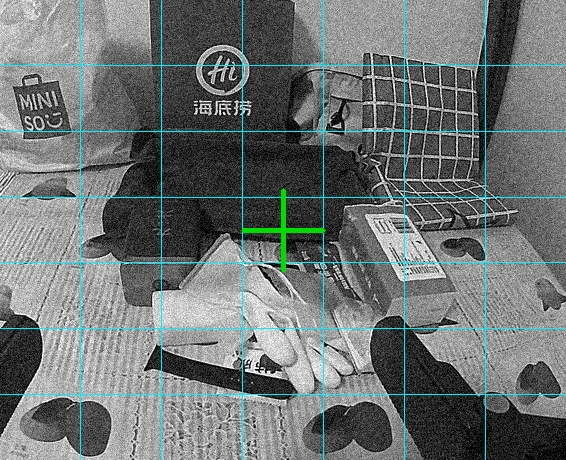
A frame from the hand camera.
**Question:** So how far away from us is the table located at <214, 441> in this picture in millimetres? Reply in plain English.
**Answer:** Roughly 296 millimetres from the viewpoint.

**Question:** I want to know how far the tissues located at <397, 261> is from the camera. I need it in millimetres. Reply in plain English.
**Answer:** The depth is 423 millimetres.

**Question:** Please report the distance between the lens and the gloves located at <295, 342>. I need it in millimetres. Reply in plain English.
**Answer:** 354 millimetres, roughly.

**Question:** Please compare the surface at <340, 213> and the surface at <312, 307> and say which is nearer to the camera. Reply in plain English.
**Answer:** It looks like the surface at <312, 307> is nearer.

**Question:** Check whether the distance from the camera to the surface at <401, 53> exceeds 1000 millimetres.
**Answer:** no

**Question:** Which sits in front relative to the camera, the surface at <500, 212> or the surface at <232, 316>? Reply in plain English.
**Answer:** That's the surface at <232, 316>.

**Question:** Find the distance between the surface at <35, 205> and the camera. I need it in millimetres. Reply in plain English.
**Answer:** I'd estimate 497 millimetres.

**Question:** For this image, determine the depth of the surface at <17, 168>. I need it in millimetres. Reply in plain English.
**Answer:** Estimated at 551 millimetres.

